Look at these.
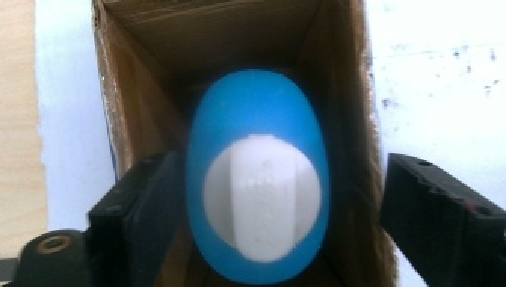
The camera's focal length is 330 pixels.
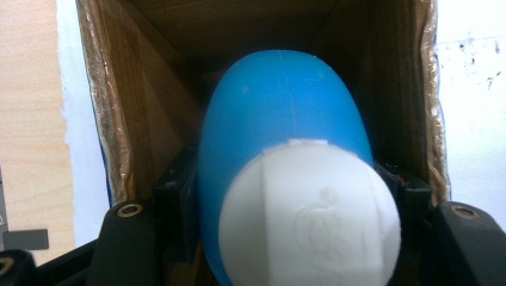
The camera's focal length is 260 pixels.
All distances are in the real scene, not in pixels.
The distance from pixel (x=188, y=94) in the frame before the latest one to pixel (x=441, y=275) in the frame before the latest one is 22 cm.
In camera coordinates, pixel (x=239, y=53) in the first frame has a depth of 20 cm.
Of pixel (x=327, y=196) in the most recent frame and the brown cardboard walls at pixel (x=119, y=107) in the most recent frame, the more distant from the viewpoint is the brown cardboard walls at pixel (x=119, y=107) in the most recent frame.
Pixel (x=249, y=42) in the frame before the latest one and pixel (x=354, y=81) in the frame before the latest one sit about 8 cm from each other.
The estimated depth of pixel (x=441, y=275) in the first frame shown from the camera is 7 cm.
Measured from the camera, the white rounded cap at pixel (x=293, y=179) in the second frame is 6 cm away.
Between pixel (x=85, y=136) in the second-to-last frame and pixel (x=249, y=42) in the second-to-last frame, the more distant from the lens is pixel (x=85, y=136) in the second-to-last frame.
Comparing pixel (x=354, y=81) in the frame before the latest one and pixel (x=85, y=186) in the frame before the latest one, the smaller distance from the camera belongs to pixel (x=354, y=81) in the frame before the latest one.
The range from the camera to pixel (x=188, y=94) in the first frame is 26 cm.
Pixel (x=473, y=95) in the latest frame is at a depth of 24 cm.
